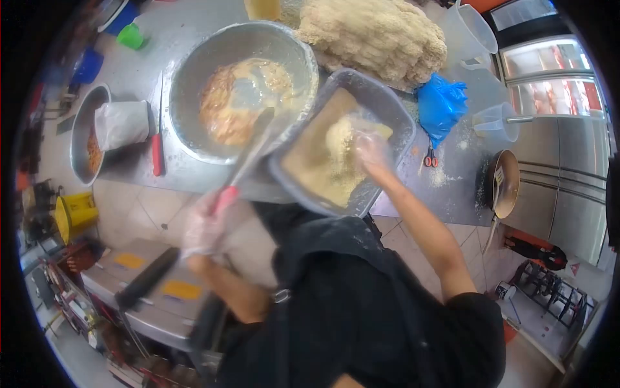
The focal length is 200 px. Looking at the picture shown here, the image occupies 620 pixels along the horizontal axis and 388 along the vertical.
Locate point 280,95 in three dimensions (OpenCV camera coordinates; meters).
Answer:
(-0.110, -0.292, 0.482)

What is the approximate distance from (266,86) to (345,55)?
9.21 inches

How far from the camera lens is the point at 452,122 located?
0.49 meters

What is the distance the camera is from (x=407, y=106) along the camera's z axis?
54.9cm

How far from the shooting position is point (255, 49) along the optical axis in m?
0.41

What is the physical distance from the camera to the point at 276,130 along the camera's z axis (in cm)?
35.3

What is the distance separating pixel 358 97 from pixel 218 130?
394 millimetres

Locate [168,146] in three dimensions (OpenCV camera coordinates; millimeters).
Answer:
(-428, -156, 424)

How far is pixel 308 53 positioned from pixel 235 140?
0.949 ft

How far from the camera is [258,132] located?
37.6 cm

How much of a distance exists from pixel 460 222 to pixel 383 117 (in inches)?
20.05

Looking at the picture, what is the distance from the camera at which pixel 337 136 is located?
41.5 cm

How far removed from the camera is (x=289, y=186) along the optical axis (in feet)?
1.46

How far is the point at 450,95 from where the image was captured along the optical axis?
40.3 centimetres

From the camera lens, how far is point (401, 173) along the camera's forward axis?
58.1cm

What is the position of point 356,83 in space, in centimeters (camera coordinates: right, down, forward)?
(9.3, -29.9, 43.3)

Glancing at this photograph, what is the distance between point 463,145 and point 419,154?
0.24 meters

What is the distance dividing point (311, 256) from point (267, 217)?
0.35 m
